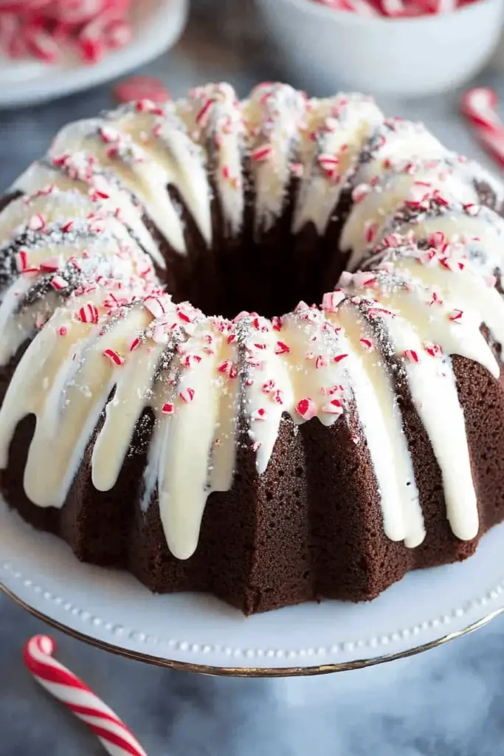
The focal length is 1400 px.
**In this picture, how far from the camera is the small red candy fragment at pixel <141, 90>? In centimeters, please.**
around 69.8 centimeters

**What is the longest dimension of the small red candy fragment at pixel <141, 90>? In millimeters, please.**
around 28 millimeters

